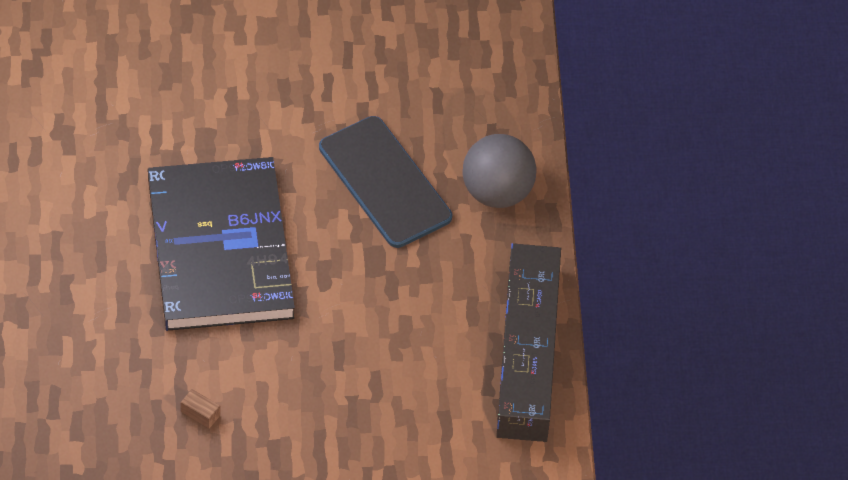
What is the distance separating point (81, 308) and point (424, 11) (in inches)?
18.99

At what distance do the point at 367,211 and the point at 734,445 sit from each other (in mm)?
877

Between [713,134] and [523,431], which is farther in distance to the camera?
[713,134]

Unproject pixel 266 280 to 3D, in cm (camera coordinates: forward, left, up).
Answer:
(342.3, 14.6, -3.8)

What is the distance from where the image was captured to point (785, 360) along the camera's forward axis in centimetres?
428.8

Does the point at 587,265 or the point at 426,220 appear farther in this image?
the point at 587,265

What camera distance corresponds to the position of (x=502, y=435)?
3.35 meters

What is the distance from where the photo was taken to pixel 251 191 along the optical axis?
3481 mm

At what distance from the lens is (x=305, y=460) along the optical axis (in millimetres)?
3334

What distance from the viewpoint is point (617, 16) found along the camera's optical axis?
457.2 cm

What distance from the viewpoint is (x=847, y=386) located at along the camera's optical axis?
4.27m

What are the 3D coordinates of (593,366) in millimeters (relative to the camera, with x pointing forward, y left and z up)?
(4272, -196, -147)

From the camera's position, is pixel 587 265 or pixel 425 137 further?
pixel 587 265

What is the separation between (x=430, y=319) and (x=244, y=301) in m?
0.17

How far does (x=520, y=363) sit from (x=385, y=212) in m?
0.23

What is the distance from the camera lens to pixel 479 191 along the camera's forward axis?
3.46 meters

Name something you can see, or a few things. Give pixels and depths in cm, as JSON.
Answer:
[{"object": "phone", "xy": [385, 181], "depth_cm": 350.7}, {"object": "block", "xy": [200, 408], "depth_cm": 334.0}]

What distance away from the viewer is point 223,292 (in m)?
3.41
